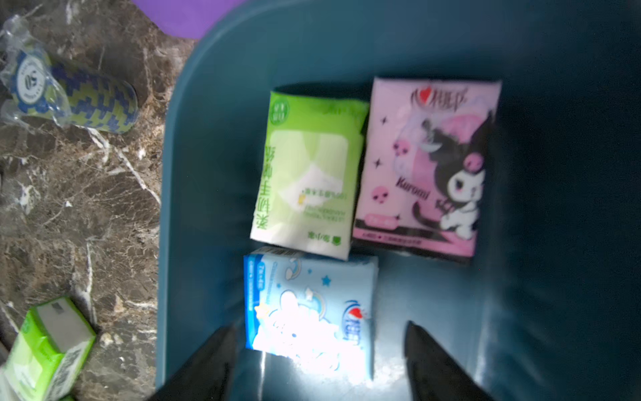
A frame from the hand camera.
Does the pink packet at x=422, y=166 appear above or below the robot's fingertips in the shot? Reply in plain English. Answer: The pink packet at x=422, y=166 appears above the robot's fingertips in the shot.
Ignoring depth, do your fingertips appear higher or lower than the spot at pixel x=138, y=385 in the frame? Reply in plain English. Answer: In the frame, the fingertips appear higher than the spot at pixel x=138, y=385.
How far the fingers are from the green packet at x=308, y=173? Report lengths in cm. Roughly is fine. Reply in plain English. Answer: Distance is 7 cm.
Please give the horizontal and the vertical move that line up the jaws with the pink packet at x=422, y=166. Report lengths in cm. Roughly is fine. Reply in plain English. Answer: 4 cm right and 6 cm up, then it's aligned.
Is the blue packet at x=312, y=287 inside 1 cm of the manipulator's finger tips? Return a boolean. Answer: False
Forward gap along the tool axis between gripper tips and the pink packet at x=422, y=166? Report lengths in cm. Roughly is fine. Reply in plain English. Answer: Estimated 3 cm.
